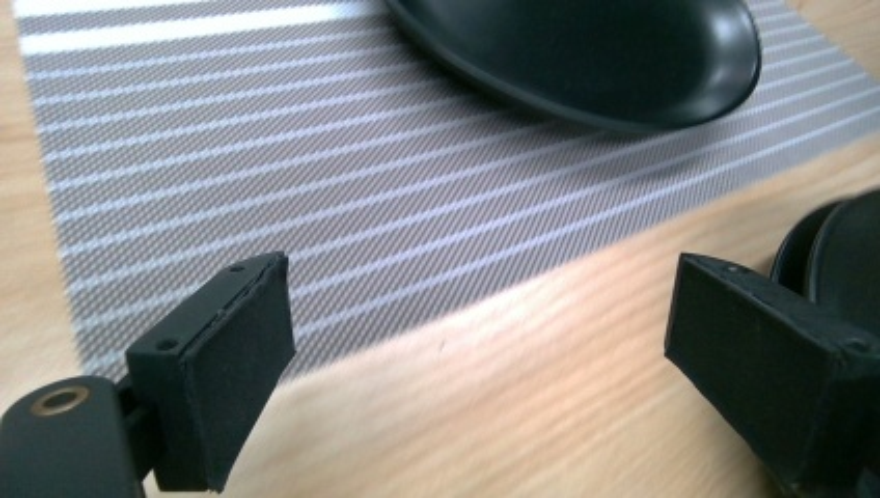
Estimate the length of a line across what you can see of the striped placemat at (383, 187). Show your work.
Actual size: about 28.4 cm
Opposite edges: (48, 187), (739, 187)
Size in pixels = 739 - 48 = 691 px
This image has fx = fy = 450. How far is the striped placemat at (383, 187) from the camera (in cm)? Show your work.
Distance from the camera = focal length * actual size / size in pixels = 450 * 28.4 / 691 = 18.5 cm
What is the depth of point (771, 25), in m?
0.306
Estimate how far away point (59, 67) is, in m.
0.168
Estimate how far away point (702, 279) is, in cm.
8.6
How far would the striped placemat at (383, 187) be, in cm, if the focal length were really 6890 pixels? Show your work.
Distance from the camera = focal length * actual size / size in pixels = 6890 * 28.4 / 691 = 283.2 cm
